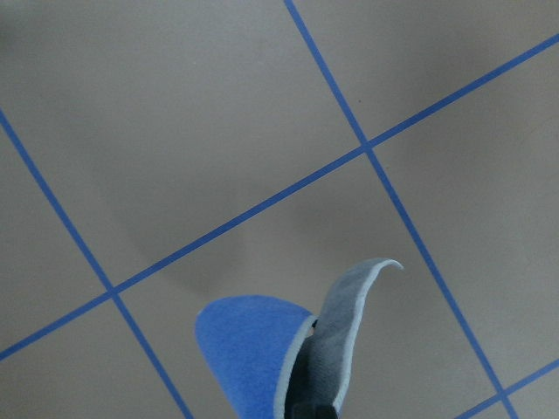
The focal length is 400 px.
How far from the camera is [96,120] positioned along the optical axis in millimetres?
527

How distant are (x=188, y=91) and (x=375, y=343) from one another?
423mm

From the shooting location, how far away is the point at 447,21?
1.743 ft

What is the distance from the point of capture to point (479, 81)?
537 millimetres

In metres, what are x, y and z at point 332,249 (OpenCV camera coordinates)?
(0.070, 0.056, 0.546)

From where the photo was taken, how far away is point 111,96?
0.525 metres

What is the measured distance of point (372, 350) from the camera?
21.91 inches

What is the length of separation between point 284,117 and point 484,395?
476mm

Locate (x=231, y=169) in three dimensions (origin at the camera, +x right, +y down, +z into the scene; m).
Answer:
(-0.066, -0.051, 0.536)

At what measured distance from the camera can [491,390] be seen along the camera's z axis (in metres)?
0.564

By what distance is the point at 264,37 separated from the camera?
0.526m

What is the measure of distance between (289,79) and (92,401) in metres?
0.511

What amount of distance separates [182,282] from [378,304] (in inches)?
10.53

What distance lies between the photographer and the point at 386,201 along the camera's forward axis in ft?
1.785

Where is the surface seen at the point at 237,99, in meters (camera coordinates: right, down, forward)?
(-0.057, -0.142, 0.530)

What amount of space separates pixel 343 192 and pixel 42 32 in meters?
0.442

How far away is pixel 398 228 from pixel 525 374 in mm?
276

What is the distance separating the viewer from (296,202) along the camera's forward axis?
0.541 metres
